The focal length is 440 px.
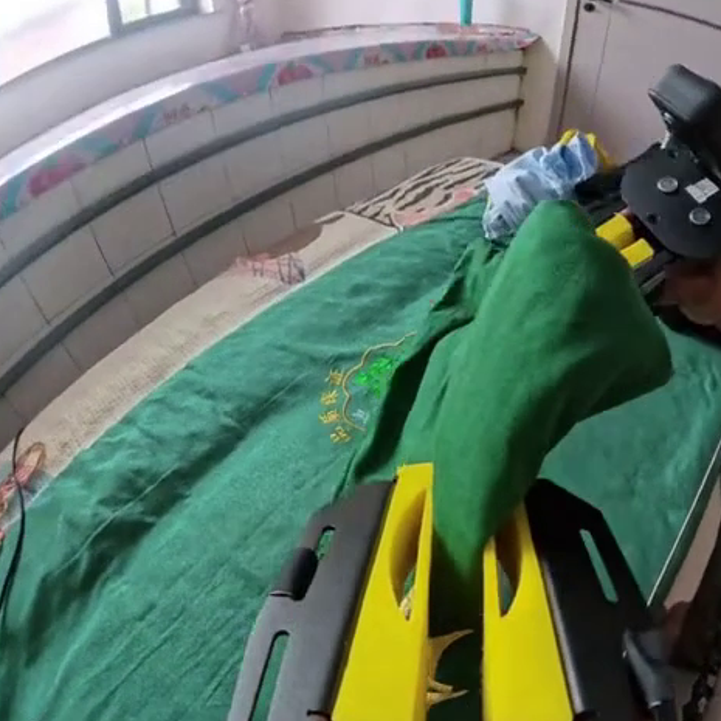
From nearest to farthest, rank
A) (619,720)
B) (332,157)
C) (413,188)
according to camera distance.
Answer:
(619,720), (413,188), (332,157)

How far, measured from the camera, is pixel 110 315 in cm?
161.3

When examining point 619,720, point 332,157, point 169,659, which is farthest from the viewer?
point 332,157

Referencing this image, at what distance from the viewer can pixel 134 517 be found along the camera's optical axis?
0.692m

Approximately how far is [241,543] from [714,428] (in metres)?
0.863

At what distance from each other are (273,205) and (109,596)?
5.763ft

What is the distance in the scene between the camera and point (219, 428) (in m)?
0.799

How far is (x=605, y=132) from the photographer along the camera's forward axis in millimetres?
2660

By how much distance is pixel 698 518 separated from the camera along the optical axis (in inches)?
20.41

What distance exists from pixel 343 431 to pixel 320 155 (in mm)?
1725

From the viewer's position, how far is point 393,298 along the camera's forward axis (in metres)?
1.010

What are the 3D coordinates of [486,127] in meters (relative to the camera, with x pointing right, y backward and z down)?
(0.806, -2.936, -1.730)

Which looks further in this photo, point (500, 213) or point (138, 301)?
point (138, 301)

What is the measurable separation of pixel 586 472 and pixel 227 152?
174.7 centimetres

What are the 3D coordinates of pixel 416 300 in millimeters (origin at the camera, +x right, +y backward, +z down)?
(123, -1006, -141)

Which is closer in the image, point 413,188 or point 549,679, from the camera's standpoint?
point 549,679

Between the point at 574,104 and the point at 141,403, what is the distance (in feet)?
10.802

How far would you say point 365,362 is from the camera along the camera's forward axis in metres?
0.872

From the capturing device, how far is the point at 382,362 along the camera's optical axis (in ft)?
2.824

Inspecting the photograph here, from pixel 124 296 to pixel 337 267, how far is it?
0.996 meters

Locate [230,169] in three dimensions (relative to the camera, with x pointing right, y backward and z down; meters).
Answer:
(-0.552, -1.753, -0.794)

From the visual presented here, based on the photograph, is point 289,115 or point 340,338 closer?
point 340,338

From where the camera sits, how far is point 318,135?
199.3 cm
